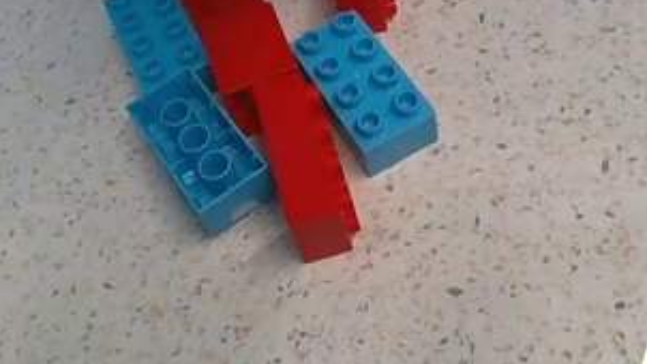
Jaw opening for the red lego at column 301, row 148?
2.3 centimetres
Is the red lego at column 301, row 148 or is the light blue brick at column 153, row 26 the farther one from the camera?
the light blue brick
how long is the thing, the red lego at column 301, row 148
7.1 centimetres
